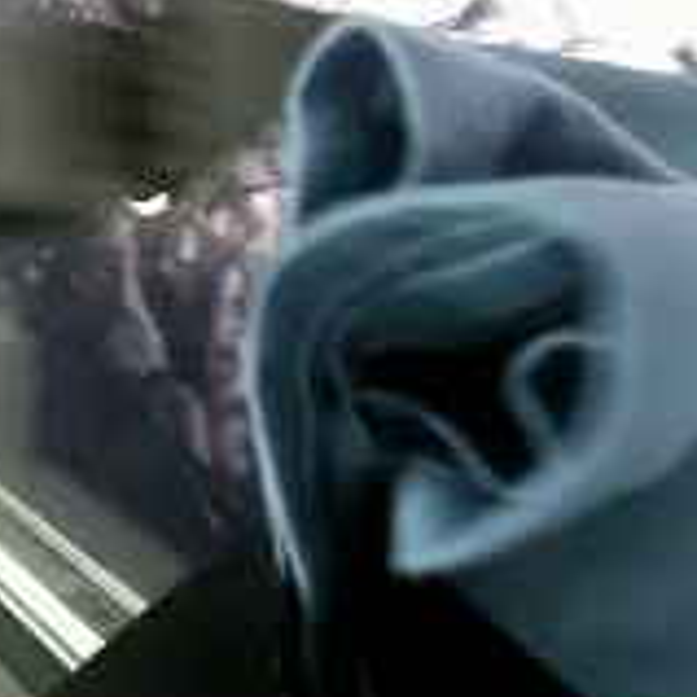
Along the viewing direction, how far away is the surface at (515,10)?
Somewhere near 38.7cm.
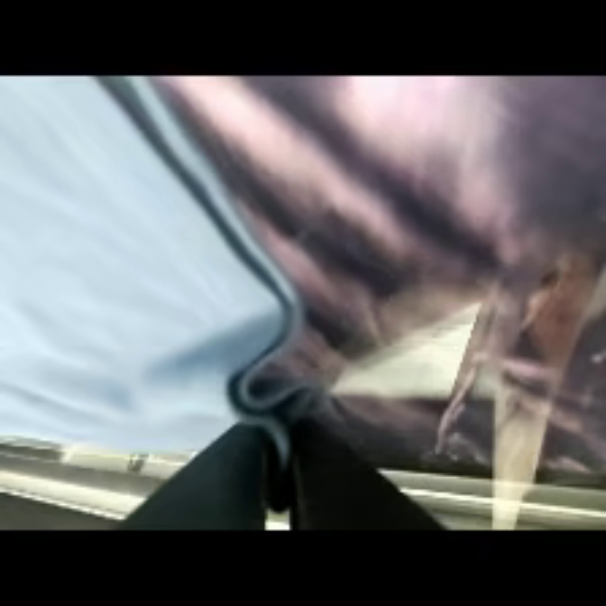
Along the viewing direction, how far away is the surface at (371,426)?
Somewhere near 19.0cm.
